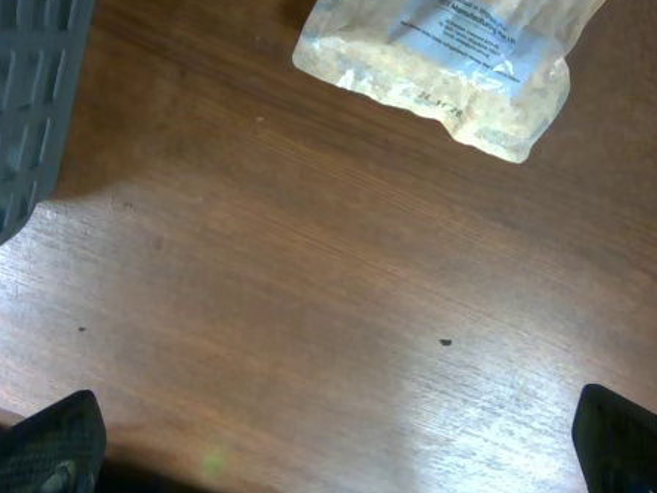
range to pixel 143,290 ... 33.7cm
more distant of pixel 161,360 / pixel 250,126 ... pixel 161,360
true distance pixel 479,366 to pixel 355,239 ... 13.1cm
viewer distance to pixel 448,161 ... 29.2cm
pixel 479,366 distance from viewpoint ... 34.0cm
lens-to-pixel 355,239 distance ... 31.4cm
